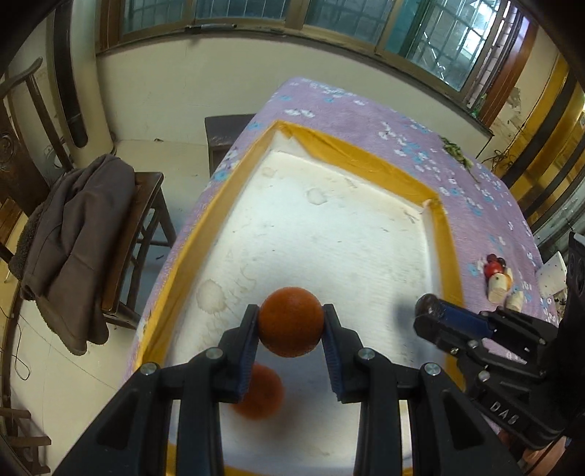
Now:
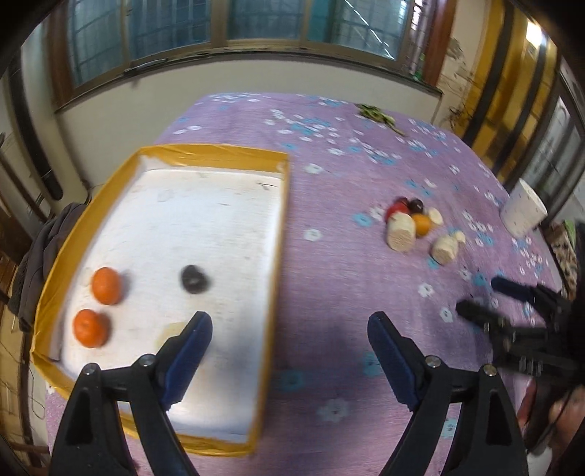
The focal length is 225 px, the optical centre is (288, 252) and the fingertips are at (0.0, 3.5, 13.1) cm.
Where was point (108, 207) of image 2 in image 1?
[238, 190]
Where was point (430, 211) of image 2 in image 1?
[508, 270]
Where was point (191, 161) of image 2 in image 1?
[339, 162]
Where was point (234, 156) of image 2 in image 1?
[389, 176]
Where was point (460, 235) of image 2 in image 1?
[521, 294]
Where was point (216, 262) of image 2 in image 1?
[395, 300]
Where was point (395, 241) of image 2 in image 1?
[493, 295]
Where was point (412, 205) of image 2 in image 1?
[501, 264]
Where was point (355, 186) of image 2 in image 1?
[466, 235]
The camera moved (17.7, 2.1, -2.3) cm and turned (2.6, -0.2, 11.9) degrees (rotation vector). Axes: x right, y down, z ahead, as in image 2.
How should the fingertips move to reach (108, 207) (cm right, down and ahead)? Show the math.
Same point in image 1: (238, 190)
Lens distortion: too large to triangulate
Depth by eye ≈ 21.4 cm
Right of the camera ≈ -23.0 cm
Down from the camera ≈ -5.8 cm
Offset = (right, down, depth) - fingertips = (-23.0, -5.8, 21.4) - (0.0, 3.5, 13.1) = (-23.0, -9.3, 8.3) cm
Between the fingers? no
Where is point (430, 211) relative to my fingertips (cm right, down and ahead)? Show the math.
Same point in image 1: (508, 270)
Lens distortion: too large to triangulate
Depth by eye ≈ 26.7 cm
Right of the camera ≈ 19.9 cm
Down from the camera ≈ -5.7 cm
Offset = (right, down, depth) - fingertips = (19.9, -5.7, 26.7) - (0.0, 3.5, 13.1) = (19.9, -9.2, 13.6) cm
Between the fingers? no
